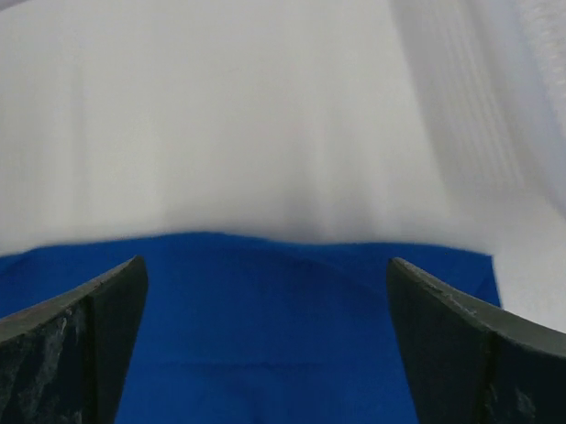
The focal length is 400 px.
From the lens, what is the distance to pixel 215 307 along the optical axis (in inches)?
11.58

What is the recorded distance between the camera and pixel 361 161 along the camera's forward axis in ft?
0.948

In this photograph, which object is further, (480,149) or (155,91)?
(155,91)

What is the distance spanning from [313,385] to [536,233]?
17.5 cm

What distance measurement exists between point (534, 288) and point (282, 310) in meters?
0.162

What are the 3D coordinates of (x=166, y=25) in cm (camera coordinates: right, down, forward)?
(-10.7, -17.1, 36.0)

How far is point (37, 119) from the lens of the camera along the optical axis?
37.7 centimetres

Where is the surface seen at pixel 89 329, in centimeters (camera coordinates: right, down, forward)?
(-4.9, 3.0, 9.9)

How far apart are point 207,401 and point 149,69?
0.283 m

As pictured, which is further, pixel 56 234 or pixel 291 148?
pixel 56 234

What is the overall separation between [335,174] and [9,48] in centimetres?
37.4

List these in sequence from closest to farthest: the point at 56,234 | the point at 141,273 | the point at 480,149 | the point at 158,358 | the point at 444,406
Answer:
the point at 444,406 → the point at 141,273 → the point at 480,149 → the point at 158,358 → the point at 56,234

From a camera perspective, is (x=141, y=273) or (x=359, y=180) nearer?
(x=141, y=273)

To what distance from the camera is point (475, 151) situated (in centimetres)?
27.1

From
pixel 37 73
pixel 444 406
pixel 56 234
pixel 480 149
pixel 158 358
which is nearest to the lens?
pixel 444 406

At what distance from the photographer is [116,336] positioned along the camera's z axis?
117mm

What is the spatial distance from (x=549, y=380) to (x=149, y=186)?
312 mm

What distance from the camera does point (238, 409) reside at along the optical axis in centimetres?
27.5

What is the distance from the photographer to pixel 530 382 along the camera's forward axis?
2.64 inches

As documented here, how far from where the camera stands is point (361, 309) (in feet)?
0.880

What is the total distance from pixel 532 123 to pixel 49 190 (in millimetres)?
392

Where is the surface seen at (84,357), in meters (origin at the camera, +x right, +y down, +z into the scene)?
(-0.049, 0.036, 0.097)

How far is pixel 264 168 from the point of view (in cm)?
30.7
